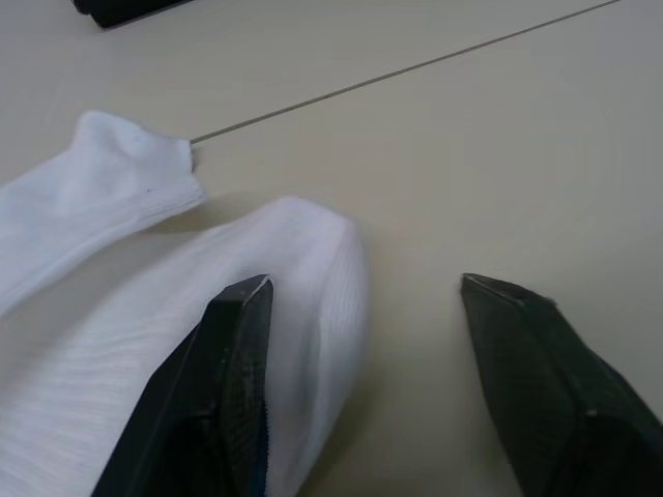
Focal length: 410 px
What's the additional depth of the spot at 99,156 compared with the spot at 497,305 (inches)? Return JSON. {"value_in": 3.4}
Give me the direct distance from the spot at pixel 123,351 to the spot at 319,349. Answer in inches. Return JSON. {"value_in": 1.8}
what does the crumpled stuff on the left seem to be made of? it looks like a soft, ribbed knit fabric.
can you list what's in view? there's some white cloth, two dark gripper fingers, a pale surface with a thin dark line across it, and part of a black object at the top left.
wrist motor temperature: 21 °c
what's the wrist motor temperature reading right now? 21 °c
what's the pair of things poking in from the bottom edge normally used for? grabbing and holding things
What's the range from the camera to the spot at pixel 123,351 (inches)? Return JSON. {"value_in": 3.7}
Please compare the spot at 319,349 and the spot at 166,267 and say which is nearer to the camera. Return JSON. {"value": "spot at 319,349"}
